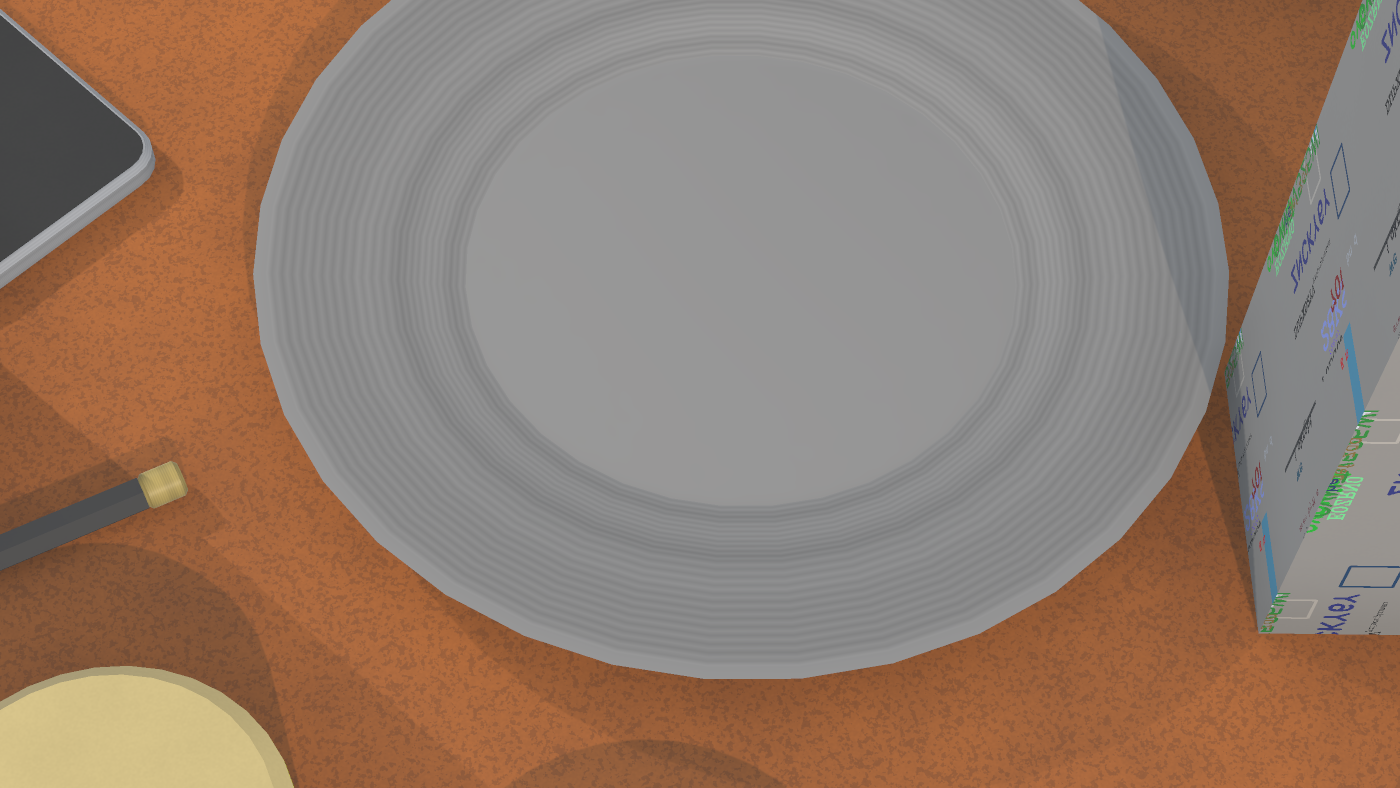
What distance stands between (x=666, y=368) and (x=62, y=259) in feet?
0.531

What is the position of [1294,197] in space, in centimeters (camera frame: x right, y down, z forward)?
(13.5, -4.4, 53.7)

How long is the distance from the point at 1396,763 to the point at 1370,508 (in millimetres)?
72

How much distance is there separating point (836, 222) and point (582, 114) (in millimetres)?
76

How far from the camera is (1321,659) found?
1.847ft

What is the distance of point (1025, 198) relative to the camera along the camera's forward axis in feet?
2.055

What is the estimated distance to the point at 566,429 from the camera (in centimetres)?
58.9

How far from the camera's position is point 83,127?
24.90 inches

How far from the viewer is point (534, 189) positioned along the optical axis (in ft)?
2.063

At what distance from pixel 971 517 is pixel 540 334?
12.0cm

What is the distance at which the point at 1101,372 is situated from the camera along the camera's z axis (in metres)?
0.591

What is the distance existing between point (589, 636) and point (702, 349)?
3.61 inches

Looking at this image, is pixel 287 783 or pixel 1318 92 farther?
pixel 1318 92

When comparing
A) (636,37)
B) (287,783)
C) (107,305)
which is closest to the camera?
(287,783)

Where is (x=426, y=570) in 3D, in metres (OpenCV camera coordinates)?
(-0.064, 0.041, 0.554)

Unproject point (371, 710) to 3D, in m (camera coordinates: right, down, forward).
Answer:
(-0.077, 0.074, 0.553)

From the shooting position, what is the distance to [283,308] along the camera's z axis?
0.593 meters

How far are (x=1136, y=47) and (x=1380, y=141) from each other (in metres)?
0.198

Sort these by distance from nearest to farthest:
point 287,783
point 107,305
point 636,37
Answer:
1. point 287,783
2. point 107,305
3. point 636,37

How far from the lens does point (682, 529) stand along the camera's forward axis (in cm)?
57.1

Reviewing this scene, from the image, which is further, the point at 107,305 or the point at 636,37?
the point at 636,37

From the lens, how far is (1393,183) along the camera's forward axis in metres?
0.462
